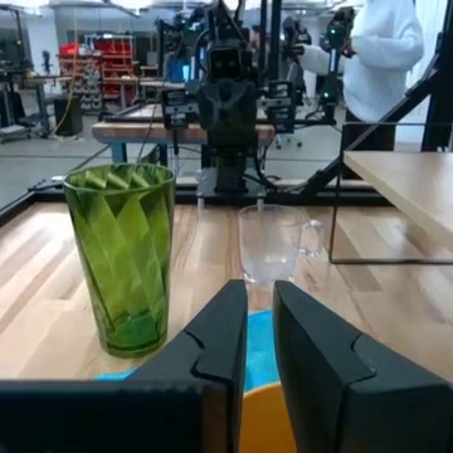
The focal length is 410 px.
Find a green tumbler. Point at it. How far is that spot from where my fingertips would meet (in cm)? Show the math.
Where the fingertips would meet: pixel (266, 301), depth ≈ 11.0 cm
Green tumbler: pixel (120, 194), depth ≈ 30.7 cm
Forward = object depth − fingertip depth = 30.7 − 11.0 = 19.7 cm
Right of the fingertips ≈ -9.2 cm
Down from the fingertips ≈ -4.6 cm
Distance = √(forward² + right² + down²) = √(19.7² + (-9.2)² + (-4.6)²) = 22.2 cm
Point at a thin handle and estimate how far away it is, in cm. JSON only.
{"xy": [310, 252], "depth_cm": 56.8}
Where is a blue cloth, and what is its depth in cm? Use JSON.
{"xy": [259, 360], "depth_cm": 34.2}
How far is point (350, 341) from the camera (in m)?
0.071
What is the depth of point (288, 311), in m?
0.086
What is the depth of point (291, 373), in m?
0.085
